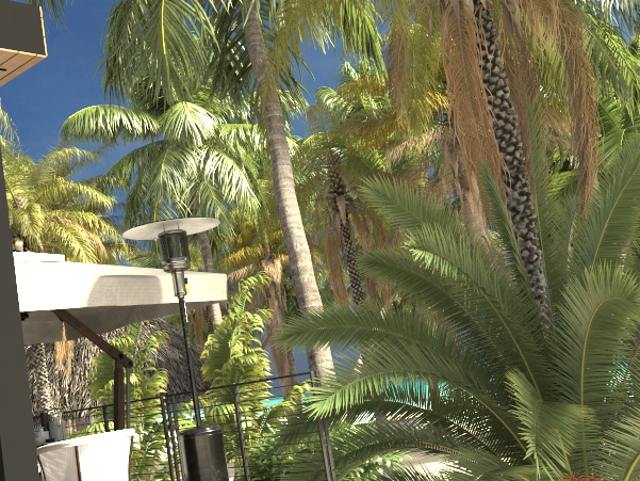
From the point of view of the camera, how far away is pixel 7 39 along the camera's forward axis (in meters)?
5.22

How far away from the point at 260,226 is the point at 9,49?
19.1 m

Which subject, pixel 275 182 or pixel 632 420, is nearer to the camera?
pixel 632 420

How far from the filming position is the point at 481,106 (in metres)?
10.0

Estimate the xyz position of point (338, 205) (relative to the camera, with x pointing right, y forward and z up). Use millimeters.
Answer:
(455, 24260, 897)

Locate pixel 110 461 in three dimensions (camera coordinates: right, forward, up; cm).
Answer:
(-146, 646, -153)

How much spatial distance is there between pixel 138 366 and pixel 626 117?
717 inches

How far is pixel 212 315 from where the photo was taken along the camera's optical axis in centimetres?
3175

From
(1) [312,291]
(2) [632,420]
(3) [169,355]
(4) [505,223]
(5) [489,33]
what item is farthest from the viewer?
(3) [169,355]

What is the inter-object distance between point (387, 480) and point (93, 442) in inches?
112

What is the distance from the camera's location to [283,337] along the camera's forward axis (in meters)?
8.39

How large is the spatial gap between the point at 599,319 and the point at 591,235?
3.34 ft

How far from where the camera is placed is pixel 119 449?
652cm

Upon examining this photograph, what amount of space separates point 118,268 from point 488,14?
570 cm

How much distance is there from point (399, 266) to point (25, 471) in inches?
207

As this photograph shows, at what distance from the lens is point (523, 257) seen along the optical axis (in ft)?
34.6

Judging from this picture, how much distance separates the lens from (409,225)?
8197 millimetres

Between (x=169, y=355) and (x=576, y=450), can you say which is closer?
(x=576, y=450)

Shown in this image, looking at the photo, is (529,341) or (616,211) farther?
(529,341)

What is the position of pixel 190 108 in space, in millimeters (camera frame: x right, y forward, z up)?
(-4097, 29650, 4156)

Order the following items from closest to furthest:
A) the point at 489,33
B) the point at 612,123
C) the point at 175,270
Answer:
the point at 175,270
the point at 489,33
the point at 612,123

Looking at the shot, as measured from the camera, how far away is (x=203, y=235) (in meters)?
32.4

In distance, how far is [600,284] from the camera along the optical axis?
6573mm
